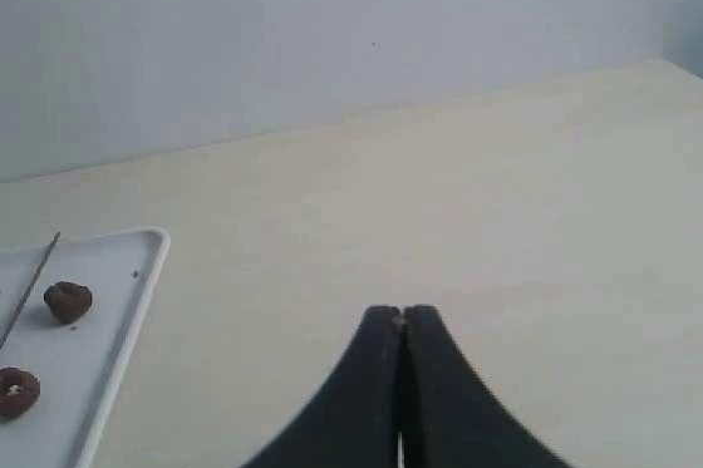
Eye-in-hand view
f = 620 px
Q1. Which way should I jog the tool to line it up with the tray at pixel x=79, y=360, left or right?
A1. left

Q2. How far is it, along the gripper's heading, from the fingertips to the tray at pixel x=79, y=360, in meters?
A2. 0.24

